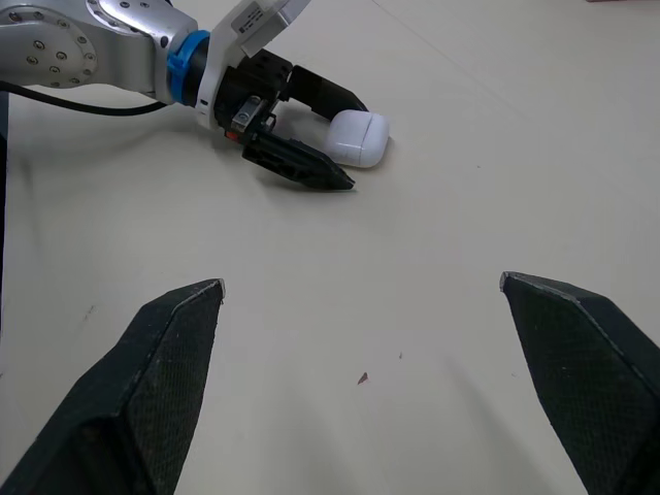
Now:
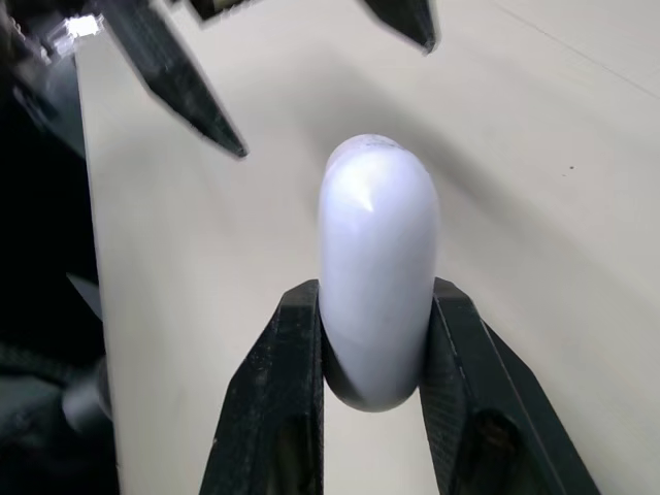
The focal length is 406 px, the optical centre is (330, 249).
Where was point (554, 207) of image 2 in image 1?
[474, 204]
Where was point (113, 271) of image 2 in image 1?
[40, 205]
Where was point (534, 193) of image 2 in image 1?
[459, 192]
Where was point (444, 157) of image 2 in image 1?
[390, 154]
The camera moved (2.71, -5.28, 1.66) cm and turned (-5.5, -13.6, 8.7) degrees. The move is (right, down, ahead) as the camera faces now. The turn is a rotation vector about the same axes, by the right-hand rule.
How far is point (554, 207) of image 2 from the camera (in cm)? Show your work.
Match in image 1: (474, 204)
Lens distortion: small
With the camera's turn undone = (474, 204) rotated by (5.5, 13.6, -8.7) degrees = (585, 123)
Shift in y = 123 − 207 = -84 px
Pixels from centre = 123 − 249 = -126 px
Depth = (focal length × move down − pixels from centre × move ahead) ÷ shift = (406 × (-5.28) − (-126) × 1.66) ÷ (-84) = (-2143.68 − (-209.16)) ÷ (-84) = -1934.52 ÷ (-84) = 23.0 cm
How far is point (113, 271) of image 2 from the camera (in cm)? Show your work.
Match in image 1: (40, 205)
Lens distortion: small
With the camera's turn undone = (40, 205) rotated by (5.5, 13.6, -8.7) degrees = (159, 206)
Shift in y = 206 − 271 = -65 px
Pixels from centre = 206 − 249 = -43 px
Depth = (focal length × move down − pixels from centre × move ahead) ÷ shift = (406 × (-5.28) − (-43) × 1.66) ÷ (-65) = (-2143.68 − (-71.38)) ÷ (-65) = -2072.3 ÷ (-65) = 31.9 cm
